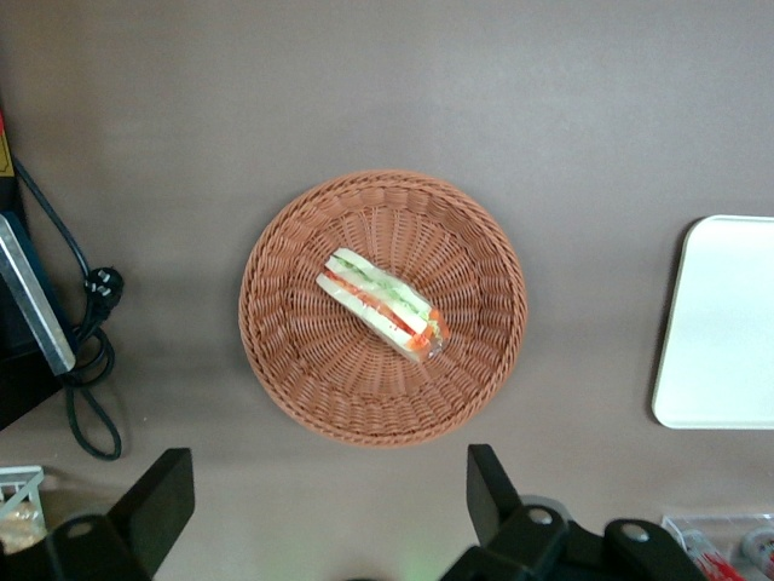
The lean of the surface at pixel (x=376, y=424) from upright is 35 degrees.
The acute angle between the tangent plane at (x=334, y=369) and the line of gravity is 86 degrees.
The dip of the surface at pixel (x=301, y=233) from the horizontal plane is 58 degrees.
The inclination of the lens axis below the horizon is 76 degrees.
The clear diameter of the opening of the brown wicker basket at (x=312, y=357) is 274 mm.
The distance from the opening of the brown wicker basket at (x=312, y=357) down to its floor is 42 mm.
